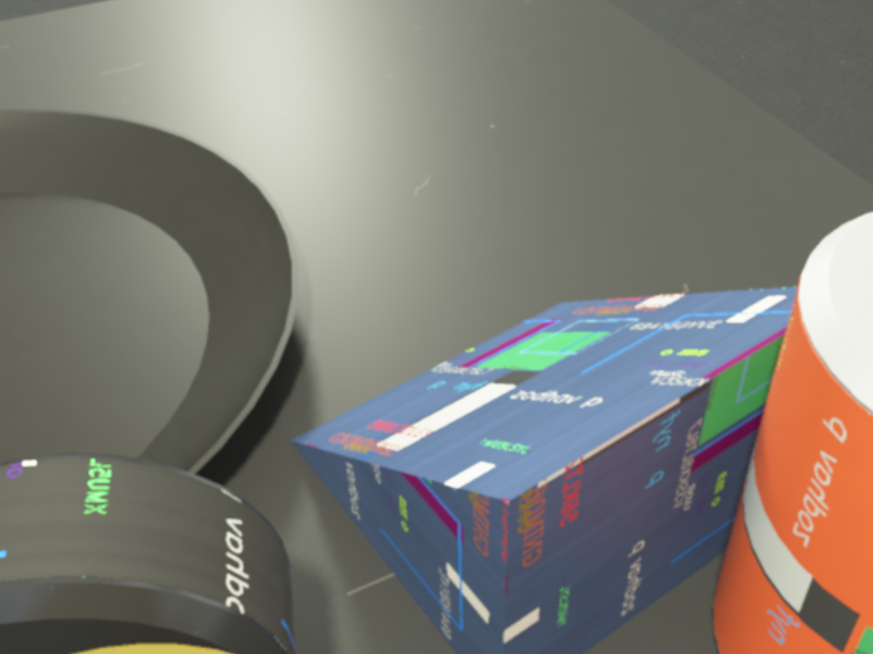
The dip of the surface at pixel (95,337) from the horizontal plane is 0 deg.
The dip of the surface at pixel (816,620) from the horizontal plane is 90 deg.
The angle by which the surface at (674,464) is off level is 90 deg.
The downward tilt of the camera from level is 43 deg.
